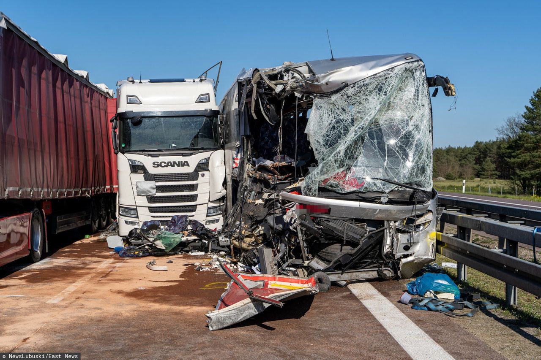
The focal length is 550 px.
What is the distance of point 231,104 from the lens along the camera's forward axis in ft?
38.8

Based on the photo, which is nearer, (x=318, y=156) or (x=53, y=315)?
(x=53, y=315)

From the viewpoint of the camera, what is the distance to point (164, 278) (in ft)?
28.1

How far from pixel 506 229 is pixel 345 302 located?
2048mm

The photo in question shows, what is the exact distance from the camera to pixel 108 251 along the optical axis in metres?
12.0

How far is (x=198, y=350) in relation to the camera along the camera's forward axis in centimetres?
477

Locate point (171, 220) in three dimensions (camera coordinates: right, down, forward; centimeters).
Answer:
(-213, 86, 1179)

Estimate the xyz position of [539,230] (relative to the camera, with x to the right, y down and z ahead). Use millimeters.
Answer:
(2737, 516, 5590)

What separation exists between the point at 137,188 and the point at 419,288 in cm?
701

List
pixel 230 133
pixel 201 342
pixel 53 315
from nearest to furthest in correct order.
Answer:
pixel 201 342, pixel 53 315, pixel 230 133

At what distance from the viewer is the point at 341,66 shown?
800cm

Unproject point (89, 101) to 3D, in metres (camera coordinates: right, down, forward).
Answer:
(-4.92, -2.14, 14.98)

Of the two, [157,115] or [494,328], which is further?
[157,115]

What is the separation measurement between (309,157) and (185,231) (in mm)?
3640

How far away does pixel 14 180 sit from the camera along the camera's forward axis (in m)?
9.06

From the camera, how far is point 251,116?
1027cm

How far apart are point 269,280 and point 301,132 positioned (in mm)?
4534

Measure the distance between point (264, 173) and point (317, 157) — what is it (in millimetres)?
2127

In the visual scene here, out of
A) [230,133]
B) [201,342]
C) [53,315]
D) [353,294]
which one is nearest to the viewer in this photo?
[201,342]

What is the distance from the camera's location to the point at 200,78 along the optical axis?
43.7ft

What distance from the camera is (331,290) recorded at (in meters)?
7.41

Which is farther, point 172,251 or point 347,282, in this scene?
point 172,251

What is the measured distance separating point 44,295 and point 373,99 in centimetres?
523
